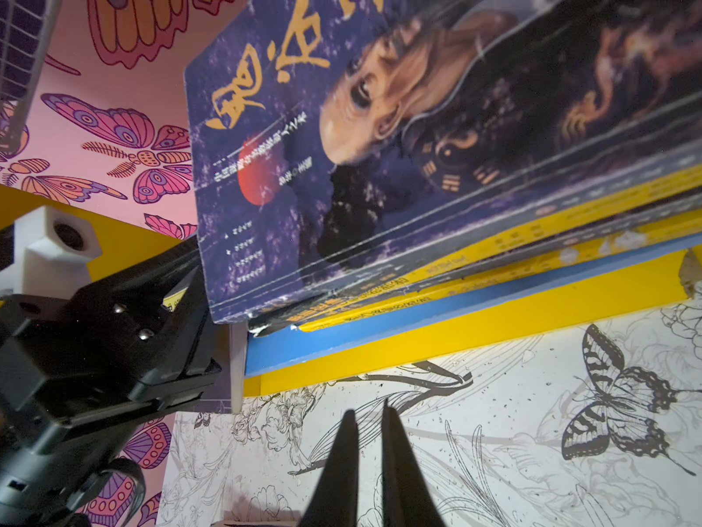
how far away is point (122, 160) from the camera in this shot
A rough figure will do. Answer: 49 cm.
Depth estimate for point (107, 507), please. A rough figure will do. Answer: 60 cm.
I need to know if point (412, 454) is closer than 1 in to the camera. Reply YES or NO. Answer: NO.
